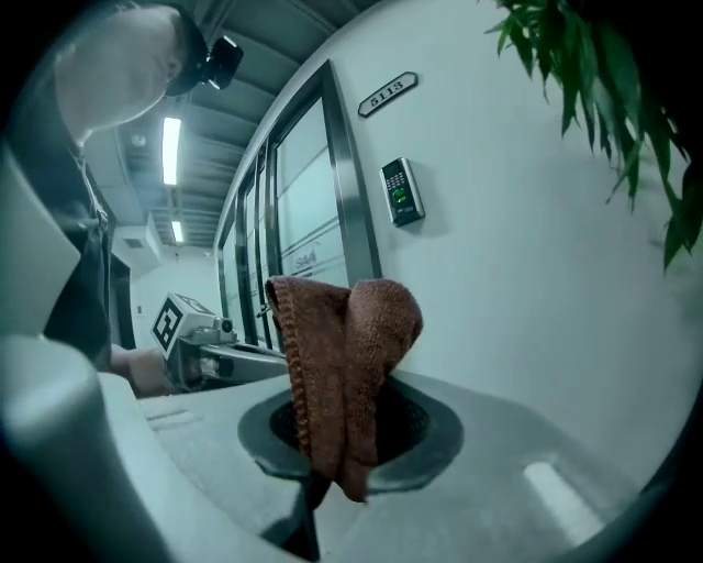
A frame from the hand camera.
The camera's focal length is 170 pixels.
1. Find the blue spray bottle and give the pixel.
Not visible
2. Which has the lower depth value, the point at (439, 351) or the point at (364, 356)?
point at (364, 356)
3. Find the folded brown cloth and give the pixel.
(343, 368)
